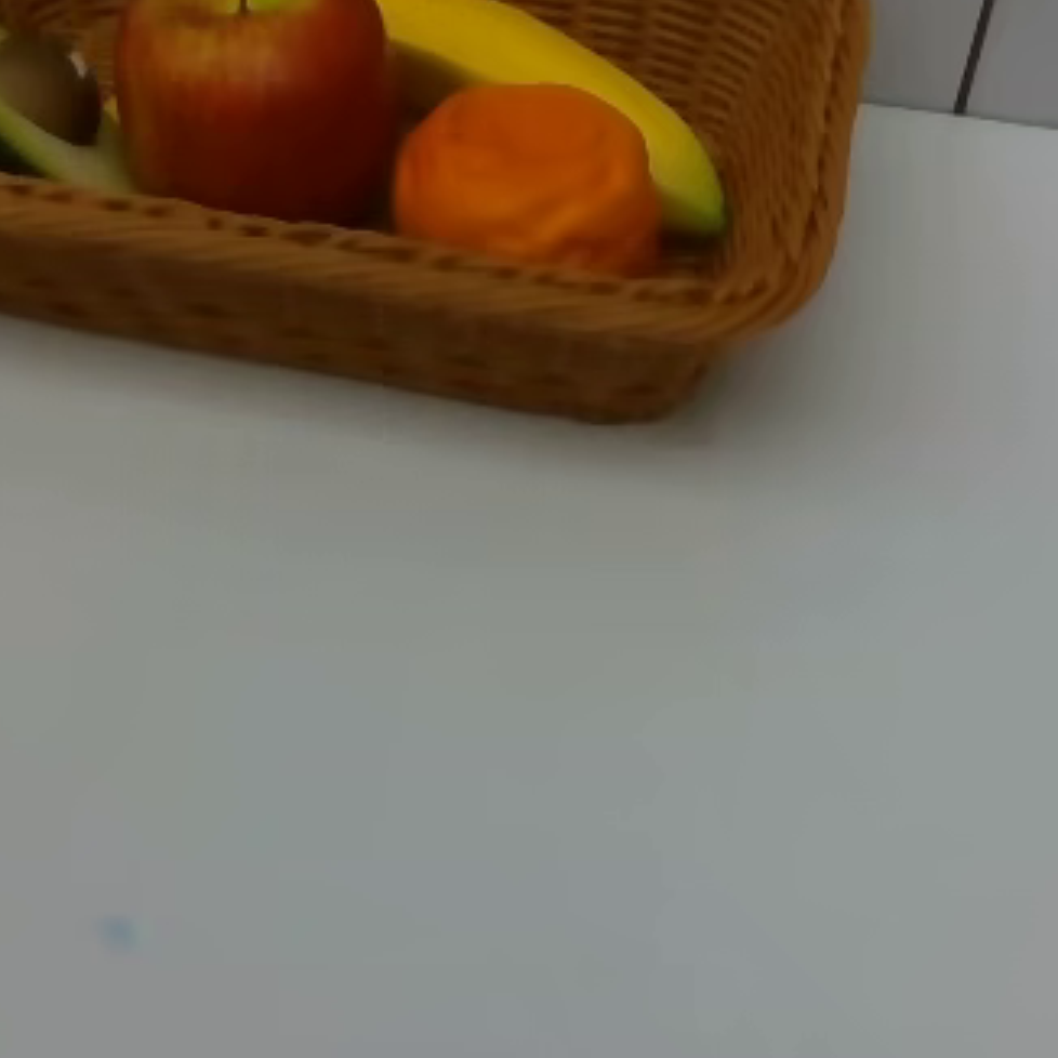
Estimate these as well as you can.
The real-world width of the orange at 520,170 is close to 69 mm.
In this image, the depth of the apple at 261,111 is roughly 528 mm.
The distance from the camera to the orange at 520,170 comes out to 526 mm.
